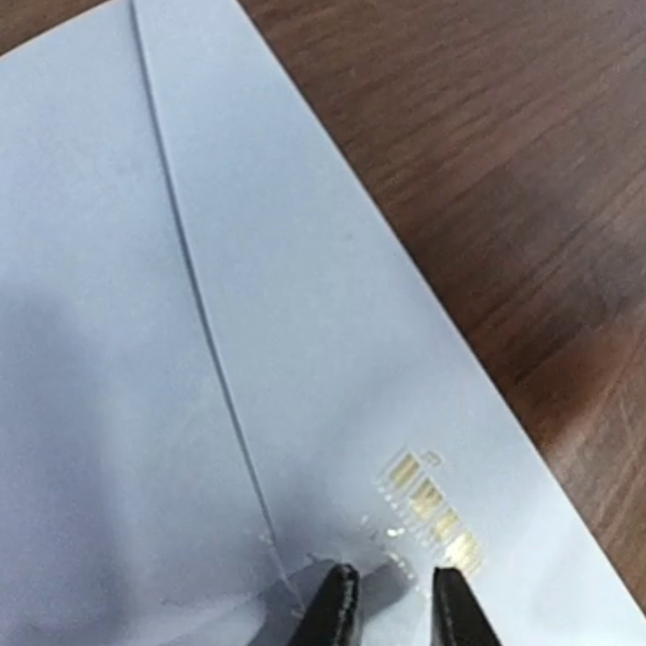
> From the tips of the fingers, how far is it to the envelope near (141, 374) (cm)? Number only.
5.6
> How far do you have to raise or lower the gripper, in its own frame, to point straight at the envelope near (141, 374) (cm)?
up: 4.0
